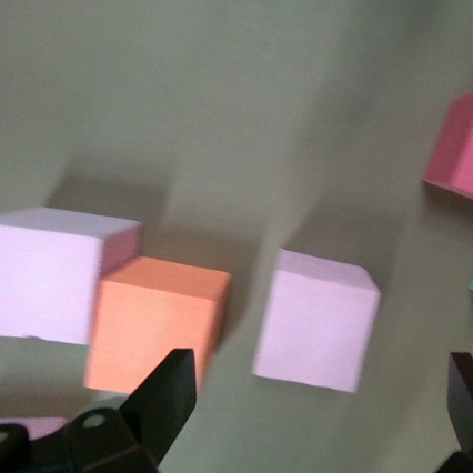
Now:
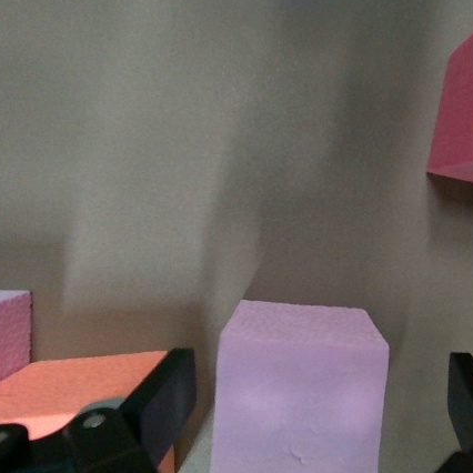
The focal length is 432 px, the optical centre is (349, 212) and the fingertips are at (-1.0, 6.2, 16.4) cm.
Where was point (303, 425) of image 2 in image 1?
[318, 330]
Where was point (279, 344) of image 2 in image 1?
[307, 280]
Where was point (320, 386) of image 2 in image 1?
[331, 309]
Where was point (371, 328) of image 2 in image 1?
[368, 279]
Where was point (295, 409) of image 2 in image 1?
[314, 320]
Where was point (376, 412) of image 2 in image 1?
[366, 328]
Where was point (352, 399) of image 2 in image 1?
[351, 318]
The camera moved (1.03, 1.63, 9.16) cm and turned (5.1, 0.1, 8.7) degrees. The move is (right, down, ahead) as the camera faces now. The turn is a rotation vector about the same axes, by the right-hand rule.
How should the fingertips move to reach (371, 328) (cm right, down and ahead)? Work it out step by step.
Same point in image 1: (368, 279)
Lens distortion: small
Without the rotation = (368, 279) rotated by (-5.1, -0.1, -8.7) degrees = (381, 315)
Parallax in y = 315 - 328 = -13 px
Pixels from centre = 315 - 212 = 103 px
Depth = (focal length * move down - pixels from centre * move ahead) / parallax = (432 * 1.63 - 103 * 9.16) / (-13) = (704.16 - 943.48) / (-13) = -239.32 / (-13) = 18.4 cm
Right of the camera = (x - centre x) * depth / focal length = (371 - 349) * 18.4 / 432 = 0.9 cm
Down from the camera = (y - centre y) * depth / focal length = (328 - 212) * 18.4 / 432 = 4.9 cm
From the fingertips = (right, down, depth) - fingertips = (0.9, 4.9, 18.4) - (-1.0, 6.2, 16.4) = (1.9, -1.3, 2.0) cm
If I closed now, would that point be between the fingertips? no
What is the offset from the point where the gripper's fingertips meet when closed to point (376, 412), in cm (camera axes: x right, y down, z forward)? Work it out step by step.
Same point in image 1: (366, 328)
Lens distortion: small
Without the rotation = (366, 328) rotated by (-5.1, -0.1, -8.7) degrees = (387, 366)
Parallax in y = 366 - 412 = -46 px
Pixels from centre = 366 - 212 = 154 px
Depth = (focal length * move down - pixels from centre * move ahead) / parallax = (432 * 1.63 - 154 * 9.16) / (-46) = (704.16 - 1410.64) / (-46) = -706.48 / (-46) = 15.4 cm
Right of the camera = (x - centre x) * depth / focal length = (376 - 349) * 15.4 / 432 = 1.0 cm
Down from the camera = (y - centre y) * depth / focal length = (412 - 212) * 15.4 / 432 = 7.1 cm
From the fingertips = (right, down, depth) - fingertips = (1.0, 7.1, 15.4) - (-1.0, 6.2, 16.4) = (2.0, 0.9, -1.0) cm
If I closed now, would that point be between the fingertips? yes
